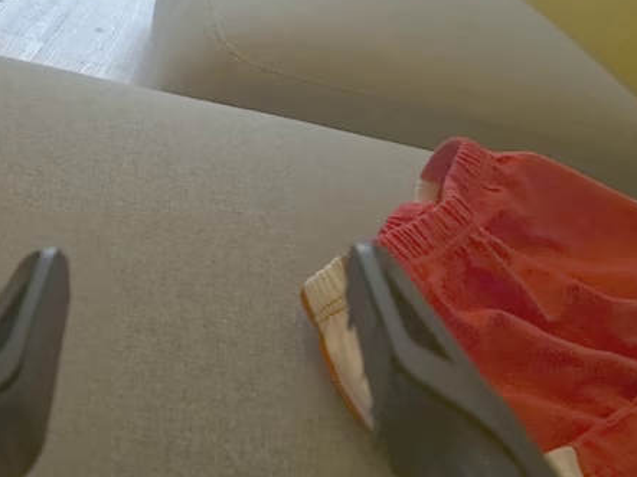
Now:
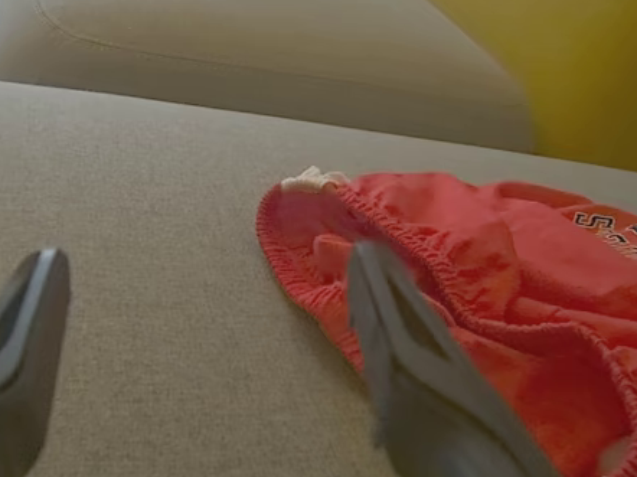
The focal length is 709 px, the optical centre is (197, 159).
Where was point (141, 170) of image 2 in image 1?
[329, 188]
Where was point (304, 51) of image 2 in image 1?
[464, 94]
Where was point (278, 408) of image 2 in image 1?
hidden
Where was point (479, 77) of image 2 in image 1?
out of view
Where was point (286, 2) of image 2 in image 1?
[446, 45]
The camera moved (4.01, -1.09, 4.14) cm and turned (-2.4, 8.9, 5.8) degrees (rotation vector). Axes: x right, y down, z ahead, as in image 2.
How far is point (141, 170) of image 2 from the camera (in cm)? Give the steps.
Same point in image 1: (329, 188)
Lens distortion: small
With the camera's turn undone = (329, 188) rotated by (2.4, -8.9, -5.8) degrees = (218, 150)
Parallax in x = 218 − 141 = 77 px
Pixels from centre = 218 − 197 = 21 px
Depth = (focal length × move right − pixels from centre × move ahead) ÷ parallax = (709 × 4.01 − 21 × 4.14) ÷ 77 = (2843.09 − 86.94) ÷ 77 = 2756.15 ÷ 77 = 35.8 cm
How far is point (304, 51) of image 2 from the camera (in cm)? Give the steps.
Same point in image 1: (464, 94)
Lens distortion: small
With the camera's turn undone = (464, 94) rotated by (2.4, -8.9, -5.8) degrees = (337, 47)
Parallax in x = 337 − 304 = 33 px
Pixels from centre = 337 − 197 = 140 px
Depth = (focal length × move right − pixels from centre × move ahead) ÷ parallax = (709 × 4.01 − 140 × 4.14) ÷ 33 = (2843.09 − 579.6) ÷ 33 = 2263.49 ÷ 33 = 68.6 cm
